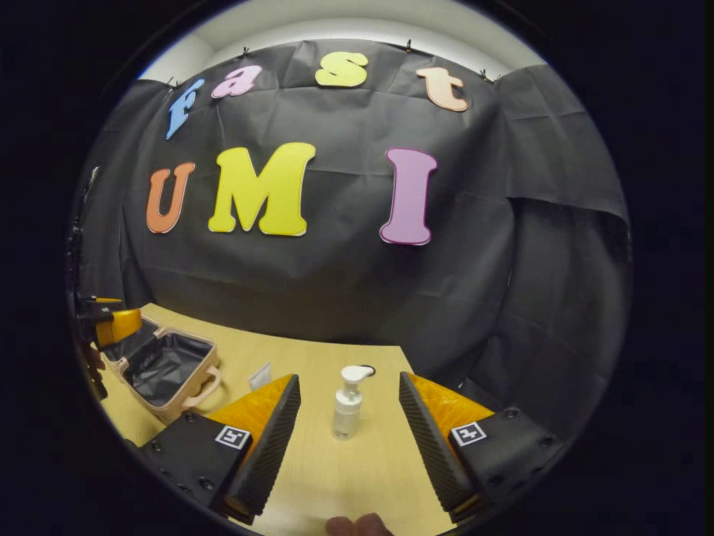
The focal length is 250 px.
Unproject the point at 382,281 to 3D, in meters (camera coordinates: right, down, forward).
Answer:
(0.080, 0.046, 0.747)

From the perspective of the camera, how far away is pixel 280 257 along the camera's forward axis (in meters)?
0.716

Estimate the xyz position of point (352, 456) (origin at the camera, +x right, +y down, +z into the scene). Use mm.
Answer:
(-2, 391, 320)

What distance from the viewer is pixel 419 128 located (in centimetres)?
65.5

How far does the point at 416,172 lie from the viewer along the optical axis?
0.676 m

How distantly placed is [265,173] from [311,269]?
0.372 meters

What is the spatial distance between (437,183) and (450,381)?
845 mm

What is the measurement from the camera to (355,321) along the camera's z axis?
772 mm

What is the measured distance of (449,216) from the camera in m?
0.727

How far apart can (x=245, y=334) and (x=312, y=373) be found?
12.22 inches

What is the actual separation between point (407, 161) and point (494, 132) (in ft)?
1.475

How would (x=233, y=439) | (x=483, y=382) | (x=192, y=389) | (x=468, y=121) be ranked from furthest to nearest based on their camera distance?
1. (x=483, y=382)
2. (x=468, y=121)
3. (x=192, y=389)
4. (x=233, y=439)

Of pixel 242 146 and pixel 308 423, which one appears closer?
pixel 308 423

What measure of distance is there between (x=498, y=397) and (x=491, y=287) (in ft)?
1.652

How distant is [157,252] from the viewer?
0.698 meters

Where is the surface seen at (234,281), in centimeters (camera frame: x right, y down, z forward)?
(-40.4, 4.4, 73.7)

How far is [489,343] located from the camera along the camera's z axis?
0.832 metres

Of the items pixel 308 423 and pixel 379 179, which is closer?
pixel 308 423

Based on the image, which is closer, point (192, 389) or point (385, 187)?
point (192, 389)

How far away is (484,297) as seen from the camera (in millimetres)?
790

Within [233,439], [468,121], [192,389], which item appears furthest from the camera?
[468,121]

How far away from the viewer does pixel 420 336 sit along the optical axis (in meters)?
0.791

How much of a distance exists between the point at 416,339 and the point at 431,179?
1.958ft
